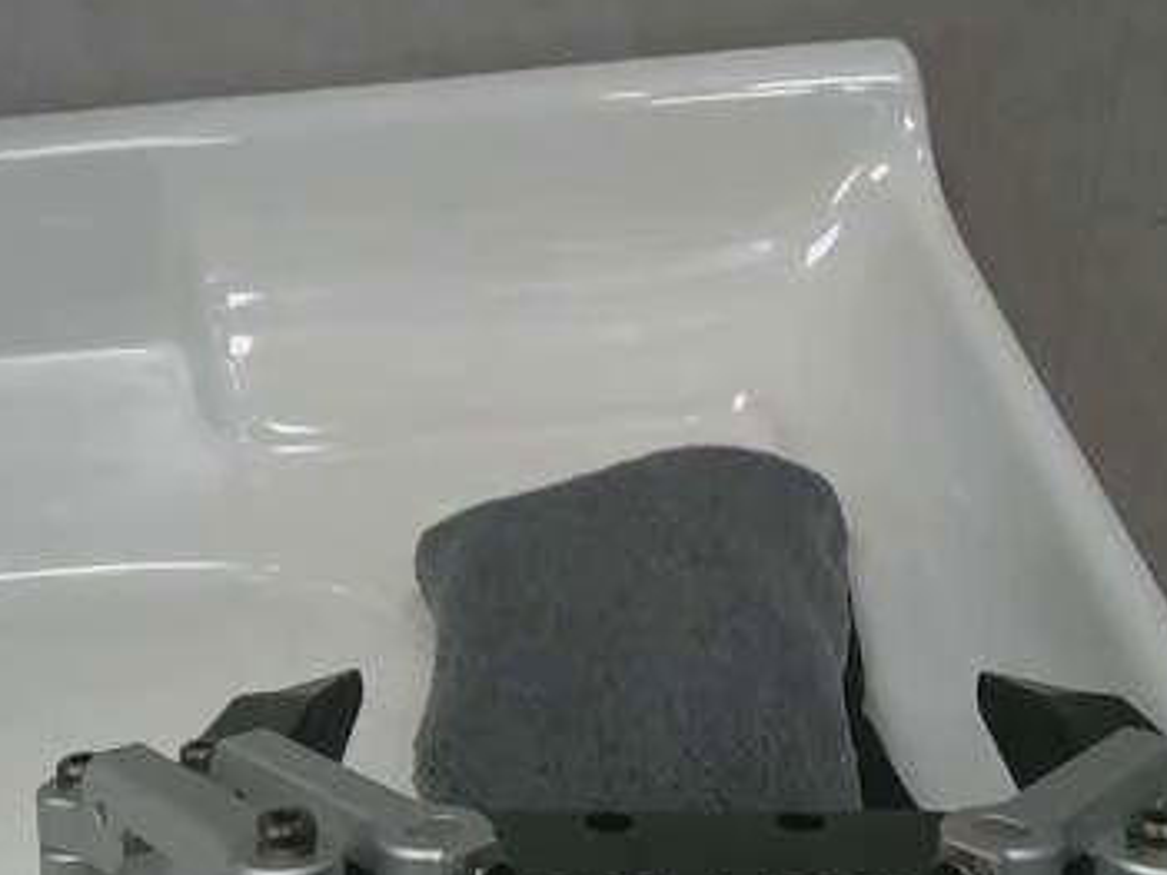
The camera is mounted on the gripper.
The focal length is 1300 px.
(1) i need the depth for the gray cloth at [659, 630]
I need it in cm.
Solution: 25.0 cm
